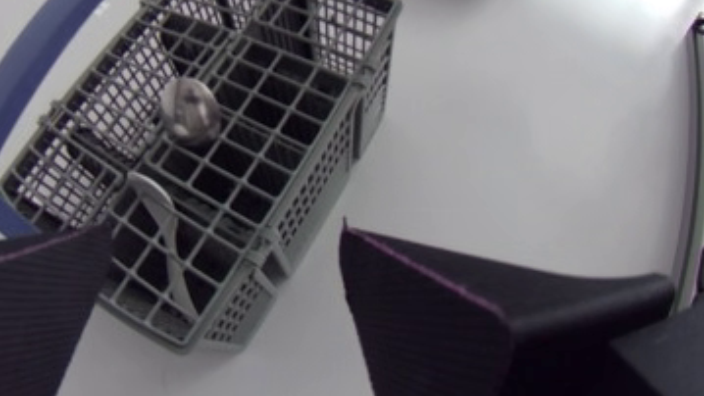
> From where this photo was taken, how far away is the spot at (318, 232)? Give it in cm.
31.3
> Of the spot at (397, 79) and the spot at (289, 69), which has the smaller depth?
spot at (289, 69)
> The spot at (191, 269) vs the spot at (379, 177), which is nearer the lens?
spot at (191, 269)
